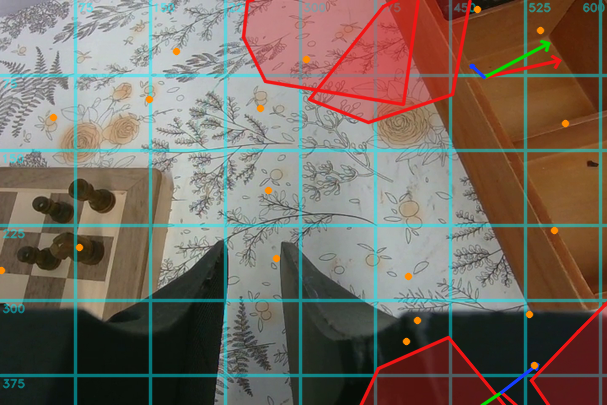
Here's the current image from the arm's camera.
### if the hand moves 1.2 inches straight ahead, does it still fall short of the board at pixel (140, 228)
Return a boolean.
true

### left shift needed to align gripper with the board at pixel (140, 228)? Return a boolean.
true

